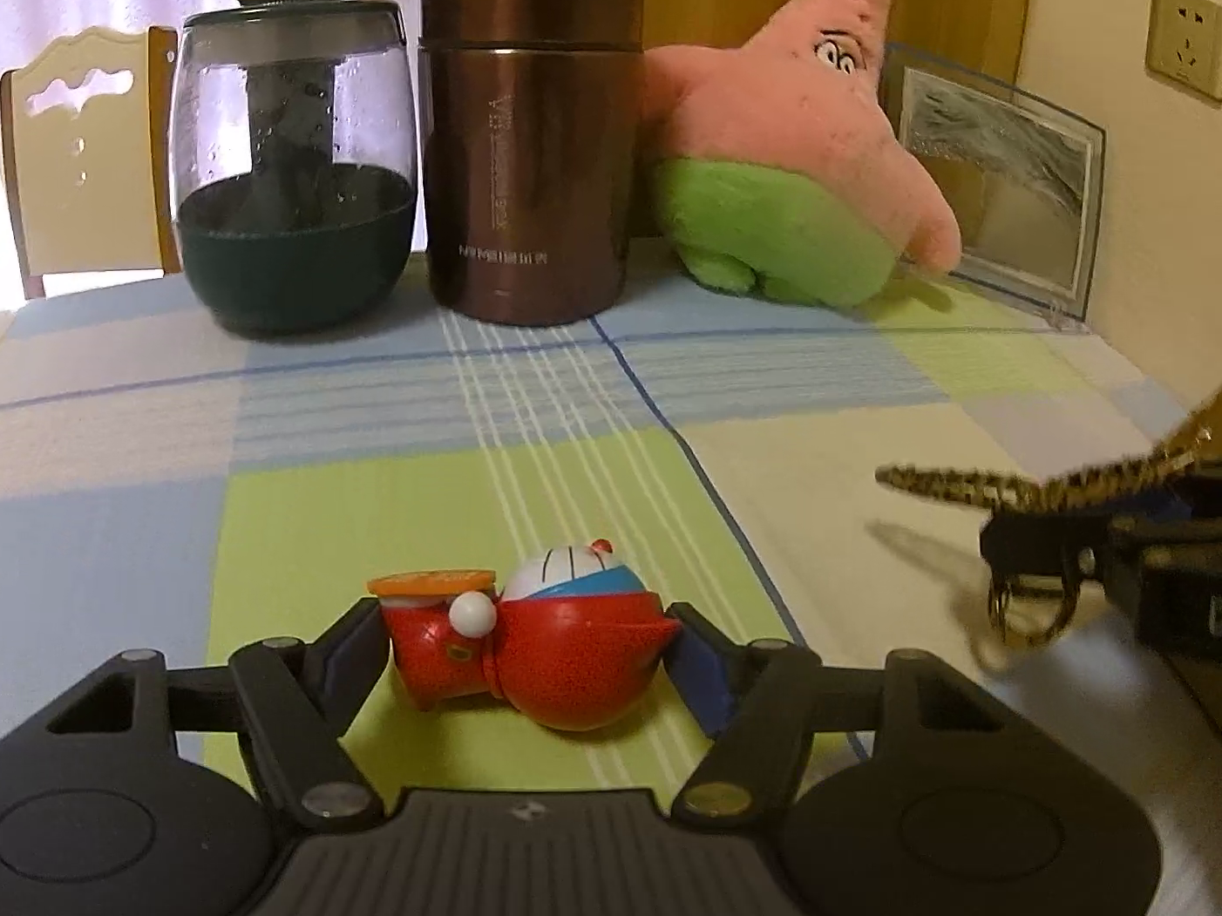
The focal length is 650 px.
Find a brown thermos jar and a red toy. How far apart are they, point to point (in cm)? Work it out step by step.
Brown thermos jar: pixel (533, 21), depth: about 23.7 cm
Red toy: pixel (572, 639), depth: about 12.9 cm
Difference in the image plane: about 22.5 cm
Depth difference = 23.7 - 12.9 = 10.8 cm
Total distance = sqrt(difference in the image plane^2 + depth difference^2) = sqrt(22.5^2 + 10.8^2) = 25.0 cm
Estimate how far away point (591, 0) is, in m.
0.24
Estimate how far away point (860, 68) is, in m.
0.31
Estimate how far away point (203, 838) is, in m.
0.05
